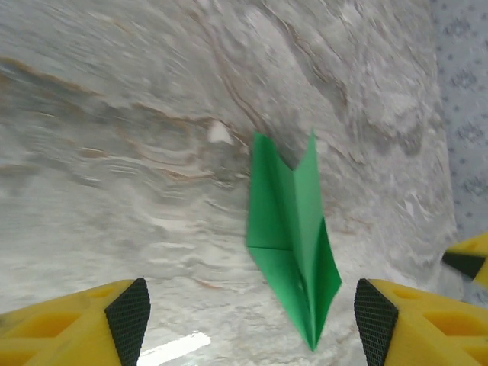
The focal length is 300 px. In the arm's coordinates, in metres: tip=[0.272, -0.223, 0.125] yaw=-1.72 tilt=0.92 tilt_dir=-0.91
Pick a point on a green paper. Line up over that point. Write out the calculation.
Green paper: at (288, 245)
Spot straight below the gripper: (124, 266)
Gap right in the image ≈ 0.139 m
Gap up in the image ≈ 0.009 m
Image right, in the arm's axes = (cos(yaw), sin(yaw)) = (cos(-1.72), sin(-1.72)) = (-0.149, -0.989)
Image up, in the arm's axes = (-sin(yaw), cos(yaw)) = (0.989, -0.149)
Move = gap right × image right + gap up × image up = 0.139 × (-0.149, -0.989) + 0.009 × (0.989, -0.149) = (-0.012, -0.139) m
New position = tip + move = (0.272, -0.223) + (-0.012, -0.139) = (0.260, -0.362) m
Length of the move = √((-0.012)² + (-0.139)²) = 0.140 m
Lined up to begin with (within 0.02 m)? 0.140 ≥ 0.02, so no
